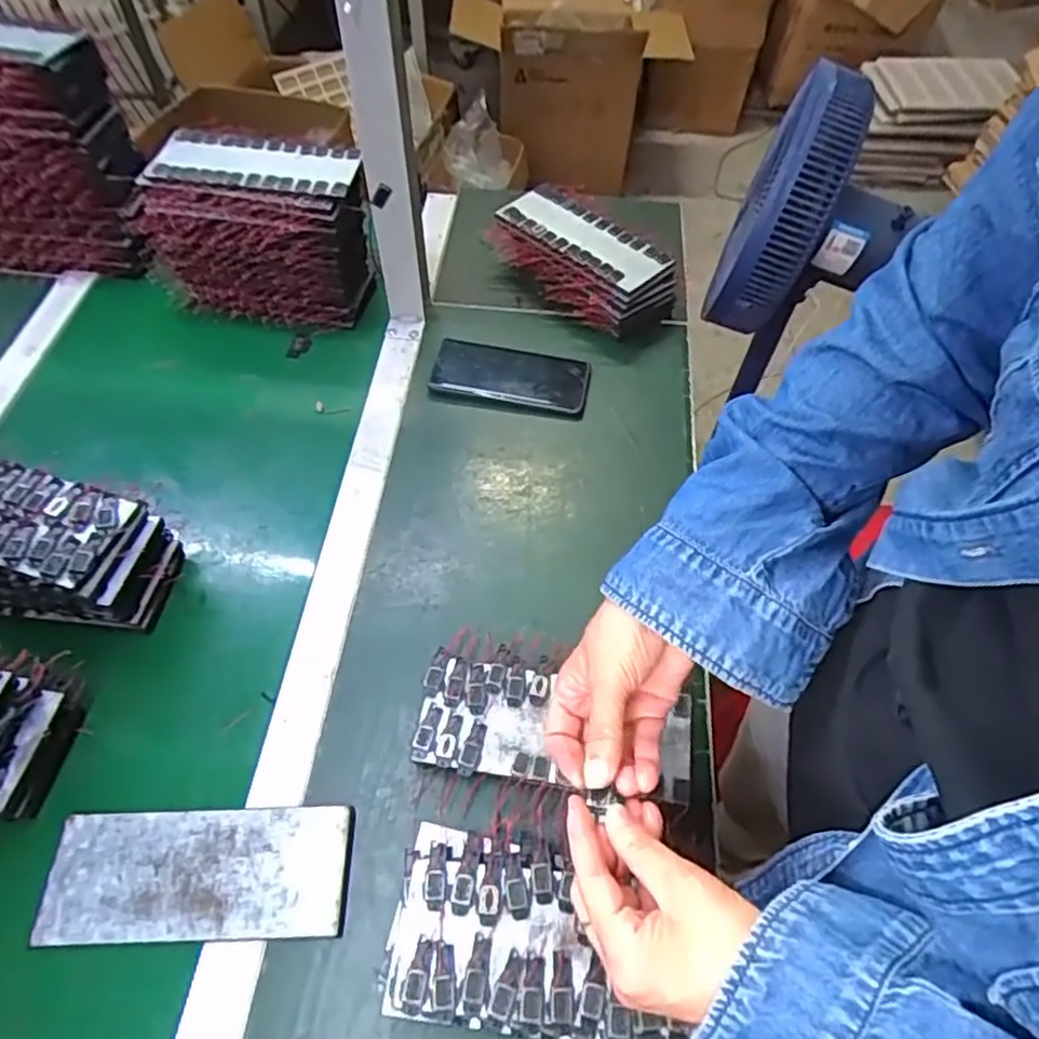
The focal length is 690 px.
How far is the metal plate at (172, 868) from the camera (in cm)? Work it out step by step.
Edges: (46, 880), (348, 872)
True size across the view: about 20.7 cm
Size in the image = sqrt((348 - 46)^2 + (880 - 872)^2) = 302 px
Depth = focal length * true size / size in the image = 690 * 20.7 / 302 = 47.3 cm
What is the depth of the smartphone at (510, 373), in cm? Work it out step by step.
Edges: (433, 365), (588, 391)
True size across the view: about 16.6 cm
Size in the image = sqrt((588 - 433)^2 + (391 - 365)^2) = 157 px
Depth = focal length * true size / size in the image = 690 * 16.6 / 157 = 73.0 cm
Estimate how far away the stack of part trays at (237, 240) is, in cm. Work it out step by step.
Edges: (130, 217), (365, 217)
True size across the view: about 25.5 cm
Size in the image = 365 - 130 = 235 px
Depth = focal length * true size / size in the image = 690 * 25.5 / 235 = 74.9 cm
